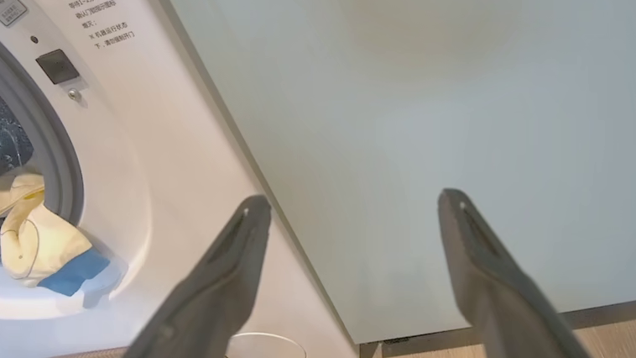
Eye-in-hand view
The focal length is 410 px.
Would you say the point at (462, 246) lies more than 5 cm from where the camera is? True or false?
True
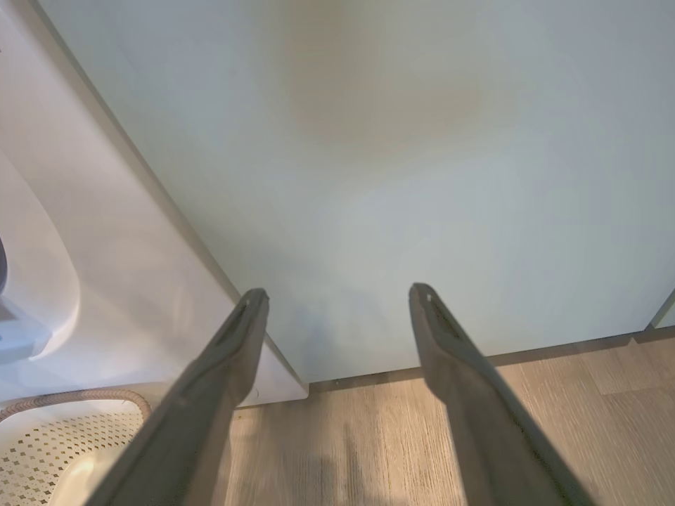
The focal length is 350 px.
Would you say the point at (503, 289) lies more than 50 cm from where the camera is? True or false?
False
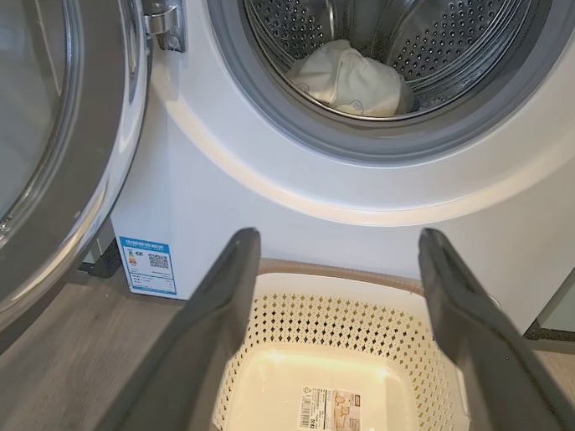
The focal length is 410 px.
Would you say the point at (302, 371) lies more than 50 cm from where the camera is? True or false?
True
